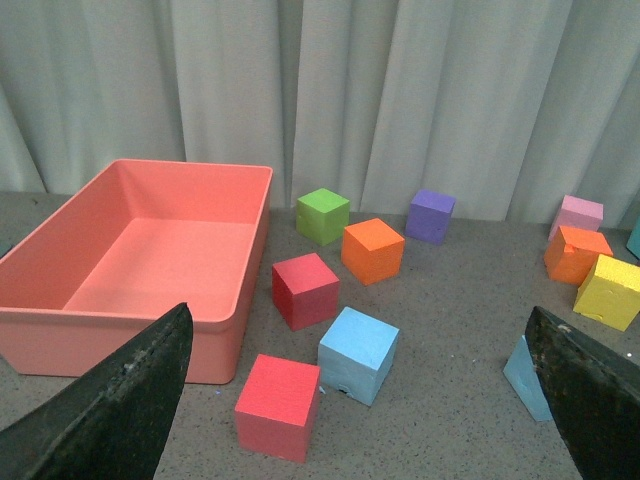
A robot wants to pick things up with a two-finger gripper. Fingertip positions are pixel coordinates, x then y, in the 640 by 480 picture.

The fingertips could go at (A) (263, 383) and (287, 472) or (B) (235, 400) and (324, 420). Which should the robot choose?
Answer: B

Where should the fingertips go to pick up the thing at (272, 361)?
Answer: [[231, 407], [326, 410]]

